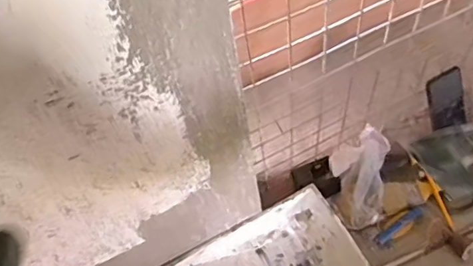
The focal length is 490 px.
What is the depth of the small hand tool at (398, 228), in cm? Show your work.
Edges: (377, 244), (423, 208)
Actual span across the view ≈ 11.1 cm
Apparent span = √((423 - 377)² + (244 - 208)²) = 58 px
Distance from the camera = focal length × actual span / apparent span = 490 × 11.1 / 58 = 93.8 cm
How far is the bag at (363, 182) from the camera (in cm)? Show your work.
Edges: (366, 123), (353, 229)
Actual span across the view ≈ 20.6 cm
Apparent span = √((366 - 353)² + (229 - 123)²) = 107 px
Distance from the camera = focal length × actual span / apparent span = 490 × 20.6 / 107 = 94.3 cm
